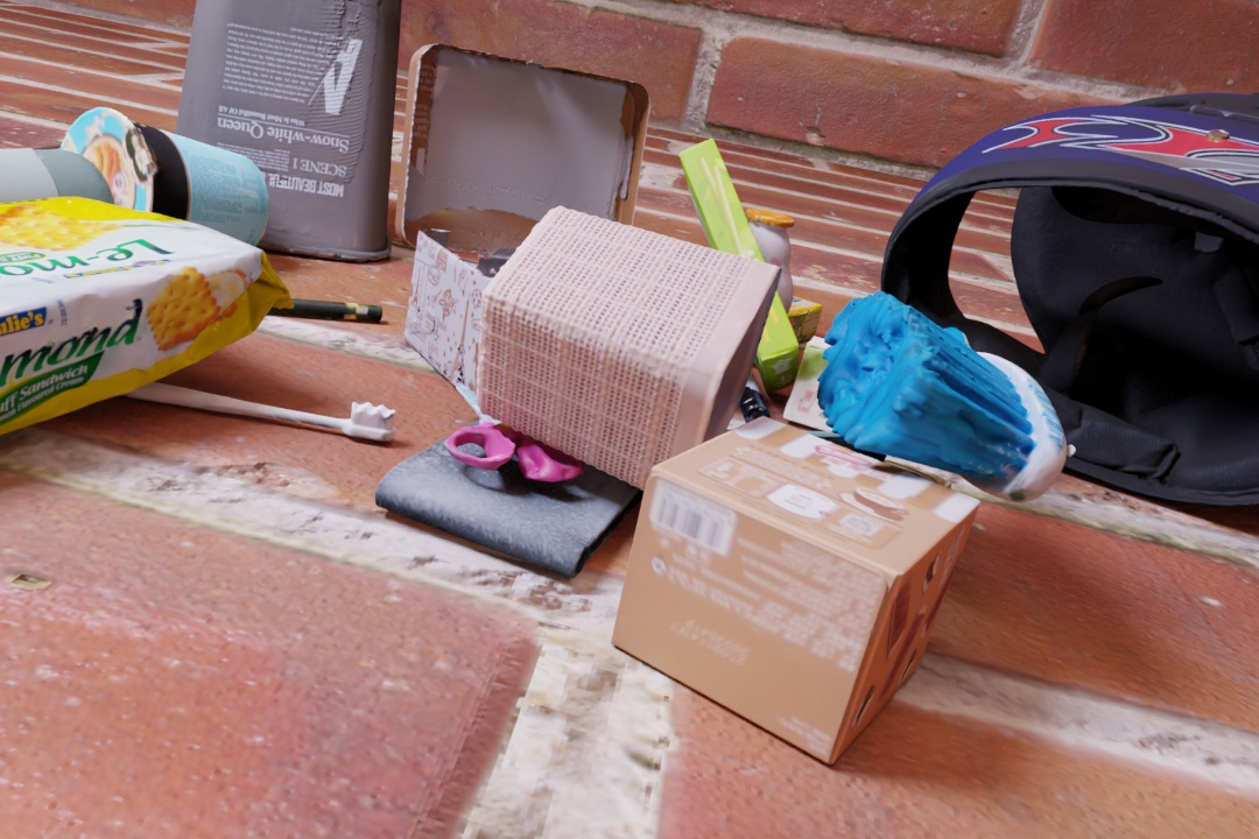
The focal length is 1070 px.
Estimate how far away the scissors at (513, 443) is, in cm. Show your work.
Edges: (463, 427), (570, 480)
Real span across the view ≈ 6.0 cm
Span in pixels = √((570 - 463)² + (480 - 427)²) = 119 px
Depth = focal length · real span / span in pixels = 1070 · 6.0 / 119 = 53.9 cm
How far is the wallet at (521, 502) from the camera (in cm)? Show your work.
Edges: (399, 463), (604, 539)
Real span across the view ≈ 10.3 cm
Span in pixels = √((604 - 399)² + (539 - 463)²) = 219 px
Depth = focal length · real span / span in pixels = 1070 · 10.3 / 219 = 50.3 cm
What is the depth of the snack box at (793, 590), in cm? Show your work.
Edges: (637, 520), (931, 634)
Real span across the view ≈ 11.9 cm
Span in pixels = √((931 - 637)² + (634 - 520)²) = 315 px
Depth = focal length · real span / span in pixels = 1070 · 11.9 / 315 = 40.4 cm
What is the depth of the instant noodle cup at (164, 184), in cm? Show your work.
Edges: (63, 138), (269, 212)
Real span across the view ≈ 15.6 cm
Span in pixels = √((269 - 63)² + (212 - 138)²) = 219 px
Depth = focal length · real span / span in pixels = 1070 · 15.6 / 219 = 76.2 cm
